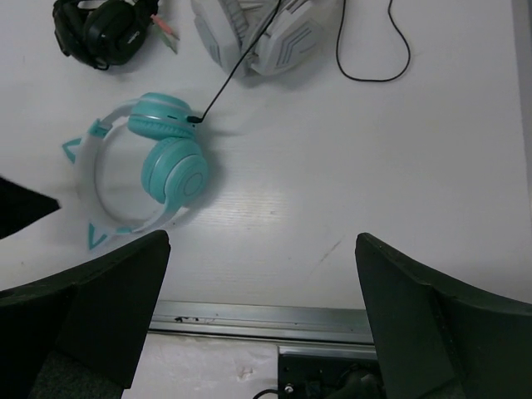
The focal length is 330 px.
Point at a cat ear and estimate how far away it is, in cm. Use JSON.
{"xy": [71, 145], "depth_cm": 47.4}
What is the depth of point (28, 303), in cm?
6.7
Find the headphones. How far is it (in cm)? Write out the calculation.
Pixel: (102, 36)
Opposite edges: (55, 34), (145, 34)
Span in the image = 145 − 55 = 90 px
Physical span ≈ 12.1 cm
Depth = focal length × physical span / span in the image = 330 × 12.1 / 90 = 44.4 cm
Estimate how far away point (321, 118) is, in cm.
42.9
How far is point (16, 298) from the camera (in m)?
0.071
